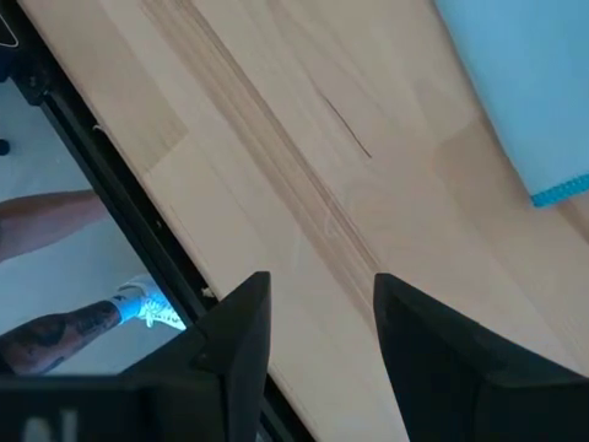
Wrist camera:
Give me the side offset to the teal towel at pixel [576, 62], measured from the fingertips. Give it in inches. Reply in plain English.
Looks like 4.2 in to the right.

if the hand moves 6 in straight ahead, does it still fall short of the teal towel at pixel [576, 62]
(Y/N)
N

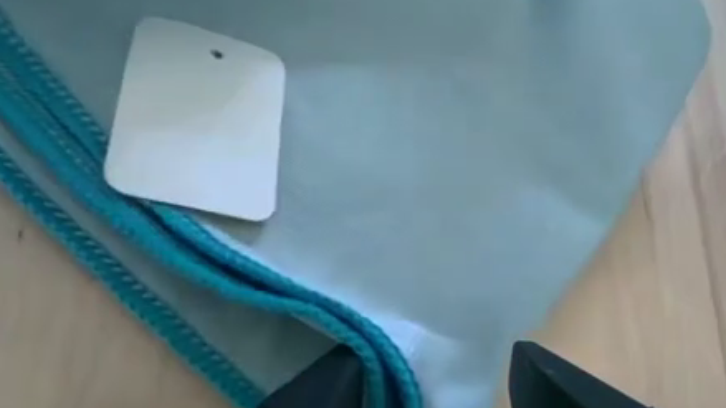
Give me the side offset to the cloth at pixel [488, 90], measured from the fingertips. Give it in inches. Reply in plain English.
Looks like 0.8 in to the right.

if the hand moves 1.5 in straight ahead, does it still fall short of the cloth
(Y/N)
Y

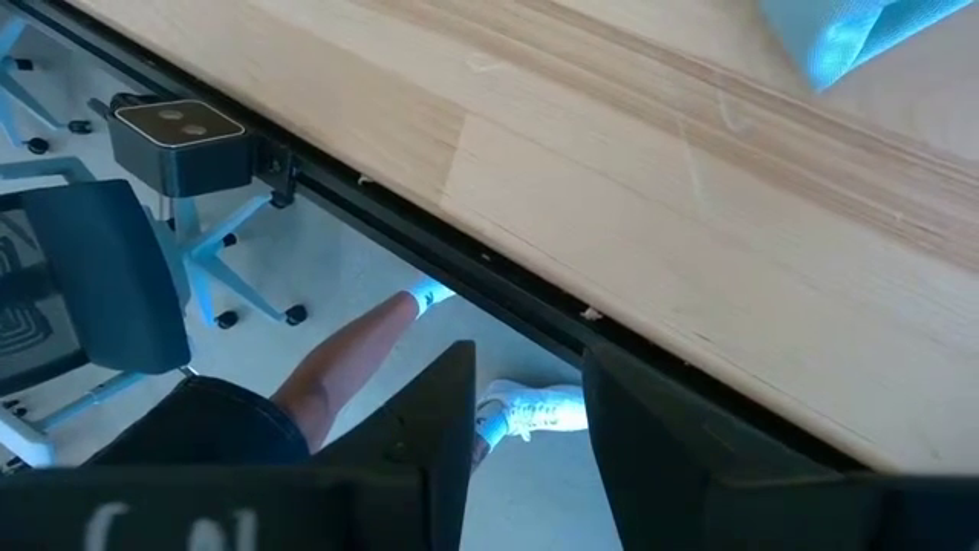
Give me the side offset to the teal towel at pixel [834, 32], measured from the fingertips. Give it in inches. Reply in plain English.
Looks like 3.3 in to the right.

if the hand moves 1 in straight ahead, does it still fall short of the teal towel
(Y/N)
Y

